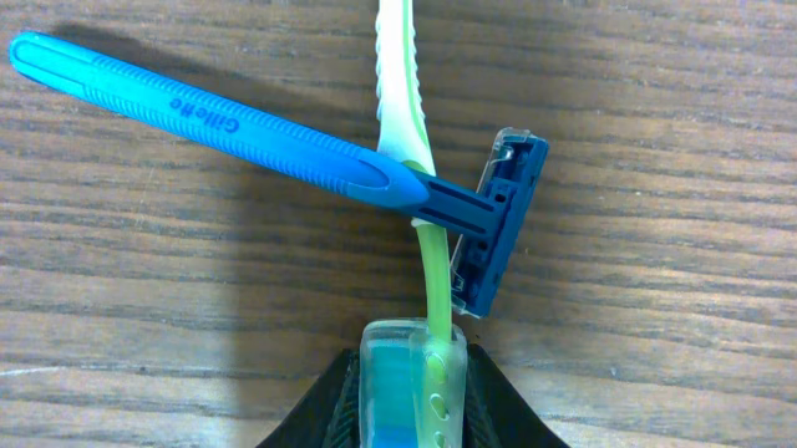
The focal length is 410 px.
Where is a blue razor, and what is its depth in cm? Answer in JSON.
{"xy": [258, 137], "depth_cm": 7.7}
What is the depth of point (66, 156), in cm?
9.4
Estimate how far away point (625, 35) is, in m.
0.097
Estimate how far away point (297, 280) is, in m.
0.097
